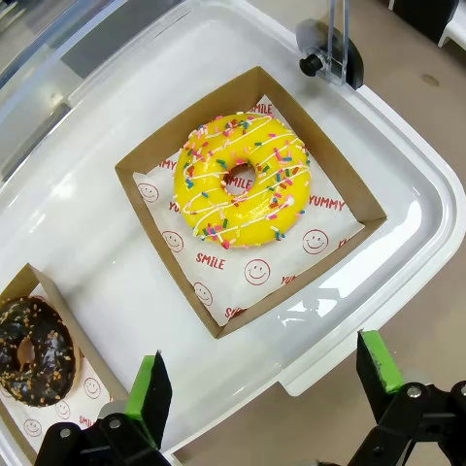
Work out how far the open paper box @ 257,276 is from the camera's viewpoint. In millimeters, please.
~241 mm.

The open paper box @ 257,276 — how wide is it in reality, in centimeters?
~13.8 cm.

